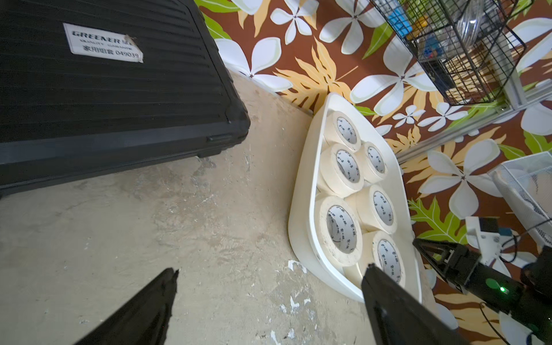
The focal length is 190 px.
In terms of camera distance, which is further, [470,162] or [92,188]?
[470,162]

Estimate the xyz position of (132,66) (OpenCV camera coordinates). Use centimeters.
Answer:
(-17.4, -11.8, 23.7)

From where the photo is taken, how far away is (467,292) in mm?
371

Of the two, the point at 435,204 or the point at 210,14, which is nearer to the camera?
the point at 210,14

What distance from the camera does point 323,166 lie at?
0.437 m

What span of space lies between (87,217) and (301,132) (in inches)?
17.48

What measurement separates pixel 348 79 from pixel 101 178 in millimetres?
573

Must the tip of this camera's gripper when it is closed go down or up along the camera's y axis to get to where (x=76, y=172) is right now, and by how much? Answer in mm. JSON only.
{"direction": "up", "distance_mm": 47}

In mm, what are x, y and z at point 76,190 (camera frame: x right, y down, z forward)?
(-226, 23, 222)

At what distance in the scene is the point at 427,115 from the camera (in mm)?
663

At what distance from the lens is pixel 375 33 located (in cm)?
43.9

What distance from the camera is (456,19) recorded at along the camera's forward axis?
0.278 metres

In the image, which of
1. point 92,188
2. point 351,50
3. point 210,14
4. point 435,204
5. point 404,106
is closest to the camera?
point 92,188

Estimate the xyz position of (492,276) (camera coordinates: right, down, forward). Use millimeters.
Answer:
(389, 177, 342)

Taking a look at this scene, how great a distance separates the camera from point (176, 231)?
0.264 m

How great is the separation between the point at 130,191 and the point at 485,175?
96.7cm

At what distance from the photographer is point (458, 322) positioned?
604 mm

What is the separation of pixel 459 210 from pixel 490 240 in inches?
13.47

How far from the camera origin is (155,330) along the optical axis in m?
0.080

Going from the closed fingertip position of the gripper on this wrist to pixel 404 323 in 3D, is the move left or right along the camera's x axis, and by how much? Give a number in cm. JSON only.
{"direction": "right", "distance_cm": 4.7}

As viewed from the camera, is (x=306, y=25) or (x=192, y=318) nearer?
(x=192, y=318)

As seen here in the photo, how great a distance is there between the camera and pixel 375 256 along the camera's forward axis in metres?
0.381

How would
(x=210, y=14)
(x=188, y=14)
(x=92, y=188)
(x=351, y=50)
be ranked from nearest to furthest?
(x=92, y=188)
(x=188, y=14)
(x=210, y=14)
(x=351, y=50)

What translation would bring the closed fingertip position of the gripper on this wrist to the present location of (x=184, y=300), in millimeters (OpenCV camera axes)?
(-111, 101, 144)

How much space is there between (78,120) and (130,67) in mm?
89

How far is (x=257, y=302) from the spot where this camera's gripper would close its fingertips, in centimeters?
23.3

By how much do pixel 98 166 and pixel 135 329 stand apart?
204 mm
